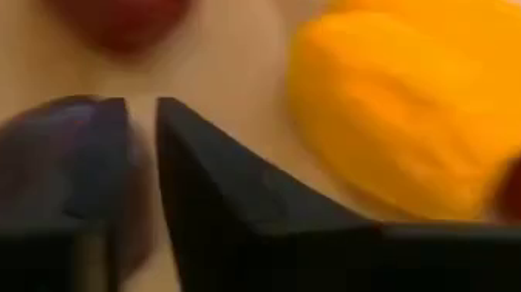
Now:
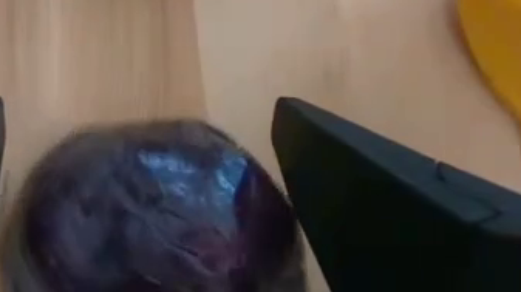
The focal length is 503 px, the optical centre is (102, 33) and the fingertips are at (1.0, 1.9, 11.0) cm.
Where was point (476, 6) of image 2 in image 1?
[291, 98]
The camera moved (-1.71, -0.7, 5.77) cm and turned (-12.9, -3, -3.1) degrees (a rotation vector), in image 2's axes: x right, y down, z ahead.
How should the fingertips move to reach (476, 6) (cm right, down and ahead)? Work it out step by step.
Match in image 1: (291, 98)
Lens distortion: small
Without the rotation = (291, 98) rotated by (12.9, 3, 3.1) degrees = (320, -5)
Disparity in x = 320 - 476 = -156 px
Pixels from centre = 320 - 102 = 218 px
Depth = (focal length * move right - pixels from centre * move ahead) / disparity = (503 * (-1.71) - 218 * 5.77) / (-156) = (-860.13 - 1257.86) / (-156) = -2117.99 / (-156) = 13.6 cm
Right of the camera: about 10.3 cm
Down from the camera: about -0.7 cm
From the fingertips = (right, down, depth) - fingertips = (10.3, -0.7, 13.6) - (1.0, 1.9, 11.0) = (9.3, -2.6, 2.6) cm
Would the fingertips close on that exact spot? no
